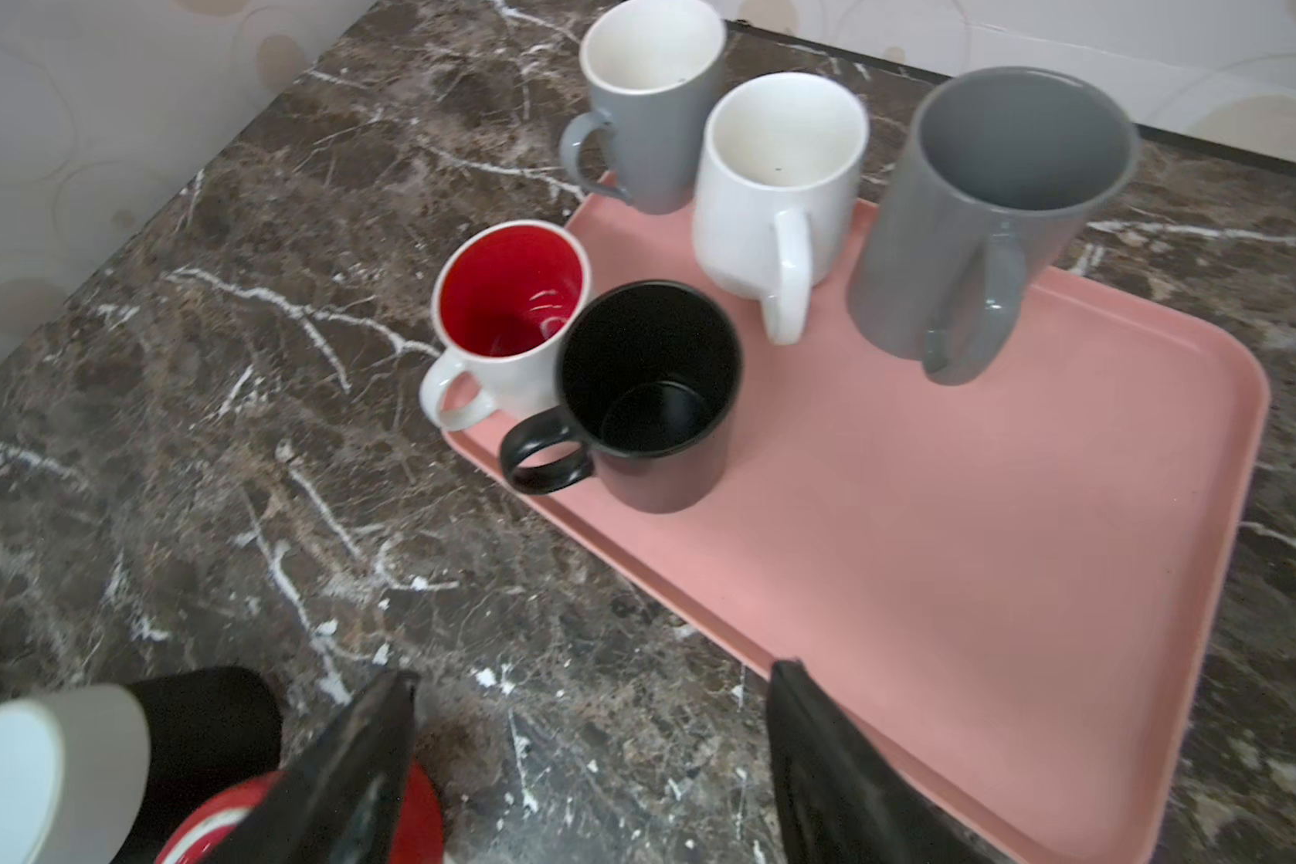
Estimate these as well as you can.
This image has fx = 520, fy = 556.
1. In the image, does the tall grey mug seen at (x=1023, y=147) appear up or down from the pink tray seen at (x=977, y=543)?
A: down B: up
B
2. Based on the photo, is the tall grey mug seen at (x=1023, y=147) too wide to grip with fingers that open to 50 millimeters?
A: Yes B: No
A
3. For a robot that picked up the pink tray seen at (x=977, y=543), which way would it carry it to reach the black mug seen at (x=647, y=376), left or right in the frame?
A: left B: right
A
4. I need the tall grey mug seen at (x=1023, y=147) at the white mug seen at (x=786, y=128). Do I move it left or right in the picture?
A: right B: left
B
